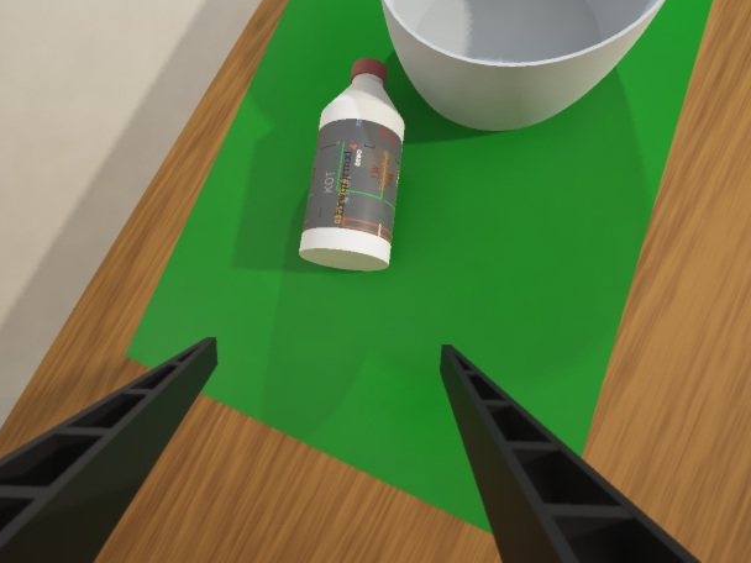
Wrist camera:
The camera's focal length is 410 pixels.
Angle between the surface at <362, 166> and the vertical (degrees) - 69°
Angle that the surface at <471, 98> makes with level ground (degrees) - 84°
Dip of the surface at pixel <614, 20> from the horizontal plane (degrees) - 74°
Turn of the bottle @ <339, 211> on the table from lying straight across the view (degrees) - 83°
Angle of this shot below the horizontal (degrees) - 76°
